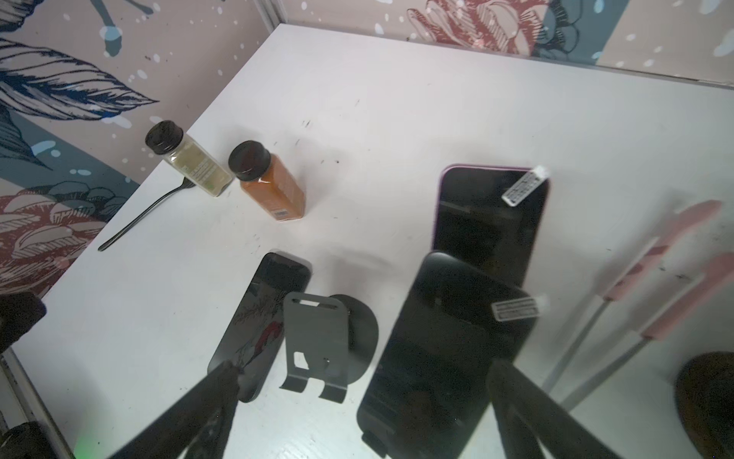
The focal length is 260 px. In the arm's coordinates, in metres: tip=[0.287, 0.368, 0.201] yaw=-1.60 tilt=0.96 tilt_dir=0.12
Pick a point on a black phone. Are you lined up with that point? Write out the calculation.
Black phone: at (424, 404)
Going straight down, the gripper lands at: (392, 370)
Offset right in the picture ≈ 0.021 m
Offset up in the picture ≈ -0.019 m
Picture right, in the arm's axes = (cos(yaw), sin(yaw)) = (cos(-1.60), sin(-1.60)) = (-0.029, -1.000)
Picture up, in the arm's axes = (-sin(yaw), cos(yaw)) = (1.000, -0.029)
Move = offset right × picture right + offset up × picture up = 0.021 × (-0.029, -1.000) + (-0.019) × (1.000, -0.029) = (-0.020, -0.020) m
Goal = tip + move = (0.287, 0.368) + (-0.020, -0.020) = (0.267, 0.348) m
Distance to move = √((-0.020)² + (-0.020)²) = 0.028 m
Lined up (within 0.02 m)? 0.028 ≥ 0.02, so no
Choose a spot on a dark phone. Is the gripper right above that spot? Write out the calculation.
Dark phone: at (485, 231)
Going straight down, the gripper lands at: (392, 370)
Offset right in the picture ≈ 0.076 m
Offset up in the picture ≈ 0.084 m
Picture right, in the arm's axes = (cos(yaw), sin(yaw)) = (cos(-1.60), sin(-1.60)) = (-0.029, -1.000)
Picture up, in the arm's axes = (-sin(yaw), cos(yaw)) = (1.000, -0.029)
Move = offset right × picture right + offset up × picture up = 0.076 × (-0.029, -1.000) + 0.084 × (1.000, -0.029) = (0.082, -0.078) m
Goal = tip + move = (0.287, 0.368) + (0.082, -0.078) = (0.369, 0.290) m
Distance to move = √(0.082² + (-0.078)²) = 0.113 m
Lined up (within 0.02 m)? 0.113 ≥ 0.02, so no
